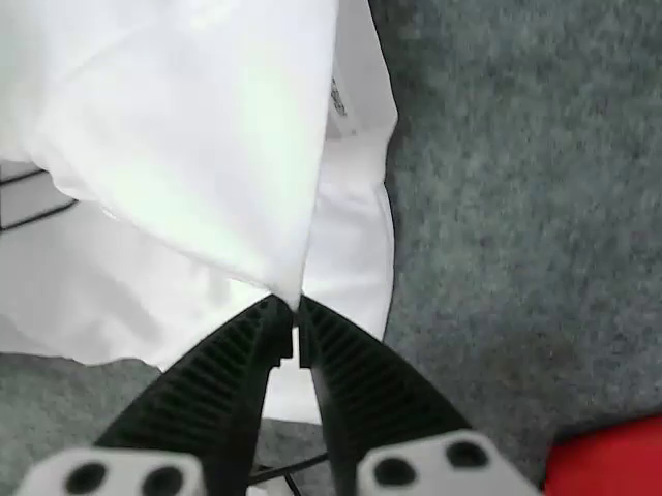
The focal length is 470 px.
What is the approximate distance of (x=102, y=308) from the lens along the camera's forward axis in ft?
0.802

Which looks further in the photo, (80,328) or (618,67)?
(80,328)

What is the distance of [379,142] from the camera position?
207 millimetres

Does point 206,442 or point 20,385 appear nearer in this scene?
point 206,442

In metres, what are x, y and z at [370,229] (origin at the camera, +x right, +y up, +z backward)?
(0.022, 0.005, -0.223)

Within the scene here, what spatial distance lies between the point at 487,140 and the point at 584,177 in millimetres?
47

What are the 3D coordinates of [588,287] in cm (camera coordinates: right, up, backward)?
(12.9, -2.3, -23.2)

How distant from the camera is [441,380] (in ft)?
0.848

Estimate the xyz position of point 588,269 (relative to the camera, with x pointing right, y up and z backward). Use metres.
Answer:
(0.127, -0.014, -0.228)

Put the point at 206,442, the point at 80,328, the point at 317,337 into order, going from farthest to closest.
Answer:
the point at 80,328 → the point at 317,337 → the point at 206,442

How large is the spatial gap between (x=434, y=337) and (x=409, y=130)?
11.0 centimetres

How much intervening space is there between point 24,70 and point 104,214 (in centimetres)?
6.8

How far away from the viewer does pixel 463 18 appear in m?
0.186

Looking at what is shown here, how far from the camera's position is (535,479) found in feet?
0.932

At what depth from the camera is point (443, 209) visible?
0.218 metres

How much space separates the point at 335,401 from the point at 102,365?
216 mm

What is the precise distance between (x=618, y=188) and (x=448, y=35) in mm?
103

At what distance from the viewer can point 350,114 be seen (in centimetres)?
20.2

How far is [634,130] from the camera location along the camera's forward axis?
0.659 ft

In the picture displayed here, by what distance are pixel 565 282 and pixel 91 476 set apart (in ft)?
0.726

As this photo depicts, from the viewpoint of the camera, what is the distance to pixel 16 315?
0.246m

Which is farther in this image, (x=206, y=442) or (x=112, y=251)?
(x=112, y=251)

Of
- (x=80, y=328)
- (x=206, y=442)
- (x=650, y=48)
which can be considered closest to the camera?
(x=206, y=442)
